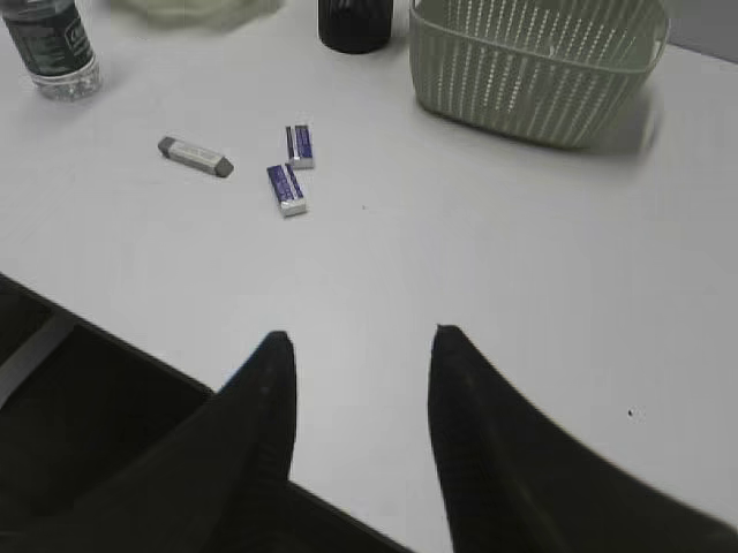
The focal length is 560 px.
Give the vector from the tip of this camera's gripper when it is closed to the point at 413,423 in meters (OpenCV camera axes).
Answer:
(0.027, 0.077, 0.227)

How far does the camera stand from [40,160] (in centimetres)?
47.2

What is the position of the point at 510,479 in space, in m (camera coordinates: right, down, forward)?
(0.017, 0.027, 0.069)

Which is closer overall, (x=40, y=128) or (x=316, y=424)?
(x=316, y=424)

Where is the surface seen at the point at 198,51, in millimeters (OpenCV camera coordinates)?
(-173, -206, 573)

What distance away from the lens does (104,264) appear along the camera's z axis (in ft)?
1.355

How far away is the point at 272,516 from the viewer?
96 millimetres

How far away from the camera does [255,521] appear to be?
0.079m

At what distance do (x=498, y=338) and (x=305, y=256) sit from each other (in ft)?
0.499

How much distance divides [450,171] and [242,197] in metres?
0.176

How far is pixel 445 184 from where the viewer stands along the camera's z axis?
477mm

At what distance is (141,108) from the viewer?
51.7cm

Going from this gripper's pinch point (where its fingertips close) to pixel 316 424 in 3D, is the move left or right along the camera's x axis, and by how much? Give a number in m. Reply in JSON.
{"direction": "left", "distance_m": 0.032}

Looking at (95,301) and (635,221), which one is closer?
(95,301)

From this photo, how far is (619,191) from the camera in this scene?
480 mm

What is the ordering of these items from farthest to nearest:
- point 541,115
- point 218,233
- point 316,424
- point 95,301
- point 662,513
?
1. point 541,115
2. point 218,233
3. point 95,301
4. point 316,424
5. point 662,513

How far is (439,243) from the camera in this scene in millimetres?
437

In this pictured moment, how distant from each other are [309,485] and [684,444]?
0.743ft

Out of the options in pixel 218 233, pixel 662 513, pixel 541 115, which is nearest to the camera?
pixel 662 513

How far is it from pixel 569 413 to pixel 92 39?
0.558 m

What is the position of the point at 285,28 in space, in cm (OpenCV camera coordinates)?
(-9.1, -24.3, 60.6)

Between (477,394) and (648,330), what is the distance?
352mm

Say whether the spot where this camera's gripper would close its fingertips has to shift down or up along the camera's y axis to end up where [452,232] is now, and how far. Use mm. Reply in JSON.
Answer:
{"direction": "up", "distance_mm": 44}

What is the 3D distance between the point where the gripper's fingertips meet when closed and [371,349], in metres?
0.260

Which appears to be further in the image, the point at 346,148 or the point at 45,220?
the point at 346,148

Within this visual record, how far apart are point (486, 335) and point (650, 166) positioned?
24.2 centimetres

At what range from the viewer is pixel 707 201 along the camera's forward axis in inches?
18.79
